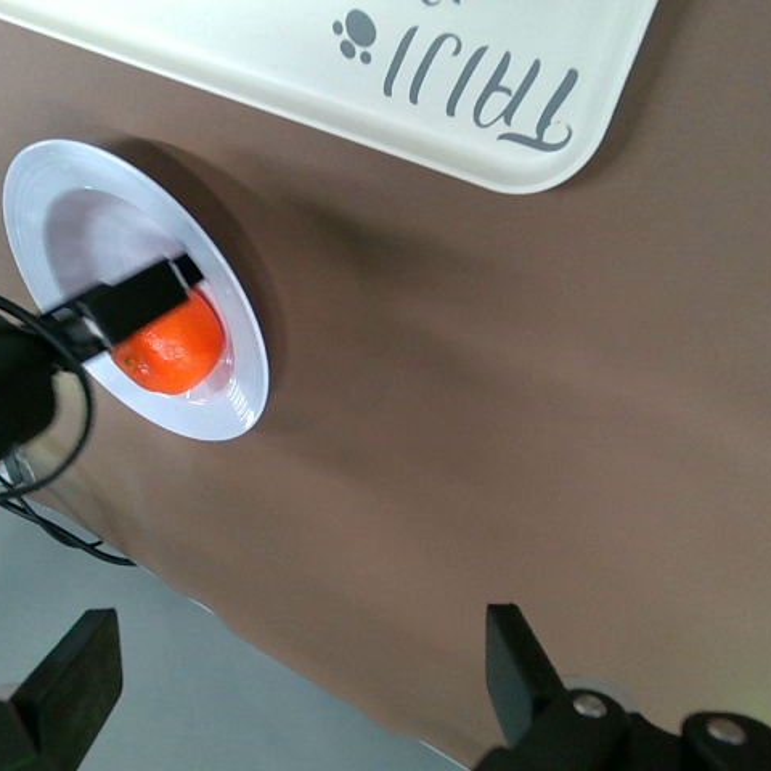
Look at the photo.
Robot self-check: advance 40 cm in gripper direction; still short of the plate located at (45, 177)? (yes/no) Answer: no
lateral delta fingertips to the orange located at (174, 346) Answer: left by 9.2 cm
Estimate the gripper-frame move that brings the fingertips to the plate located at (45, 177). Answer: left by 16.6 cm; up by 16.0 cm; forward by 22.6 cm
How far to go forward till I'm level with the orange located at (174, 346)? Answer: 22.4 cm
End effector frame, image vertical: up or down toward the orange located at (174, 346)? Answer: up
